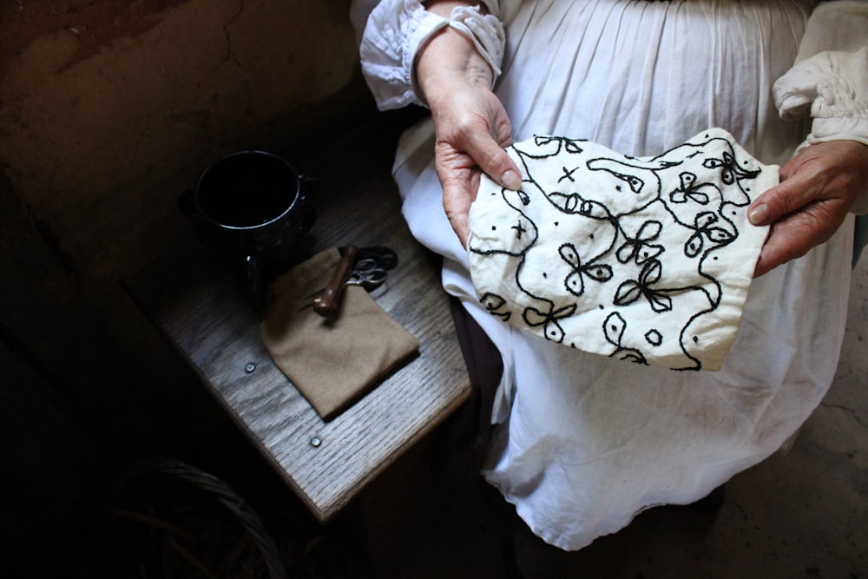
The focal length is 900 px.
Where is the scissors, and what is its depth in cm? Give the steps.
Position in the image: (355, 275)
Opposite edges: (313, 308), (391, 249)
Apparent span = √((391 − 313)² + (308 − 249)²) = 98 px
Actual span ≈ 10.1 cm
Depth = focal length × actual span / apparent span = 900 × 10.1 / 98 = 92.8 cm
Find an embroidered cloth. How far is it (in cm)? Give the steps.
Position in the image: (621, 248)
Opposite edges: (468, 246), (759, 248)
Apparent span = √((759 − 468)² + (248 − 246)²) = 291 px
Actual span ≈ 23.6 cm
Depth = focal length × actual span / apparent span = 900 × 23.6 / 291 = 73.0 cm
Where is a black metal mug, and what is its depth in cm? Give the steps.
Position in the image: (251, 214)
Opposite edges: (237, 152), (259, 305)
Apparent span = √((259 − 237)² + (305 − 152)²) = 155 px
Actual span ≈ 15.5 cm
Depth = focal length × actual span / apparent span = 900 × 15.5 / 155 = 90.0 cm
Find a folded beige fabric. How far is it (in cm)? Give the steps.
Position in the image: (331, 340)
Opposite edges: (277, 279), (374, 384)
Apparent span = √((374 − 277)² + (384 − 279)²) = 143 px
Actual span ≈ 14.0 cm
Depth = focal length × actual span / apparent span = 900 × 14.0 / 143 = 88.1 cm
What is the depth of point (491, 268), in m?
0.73
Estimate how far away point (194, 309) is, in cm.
92.2
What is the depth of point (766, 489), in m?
1.26
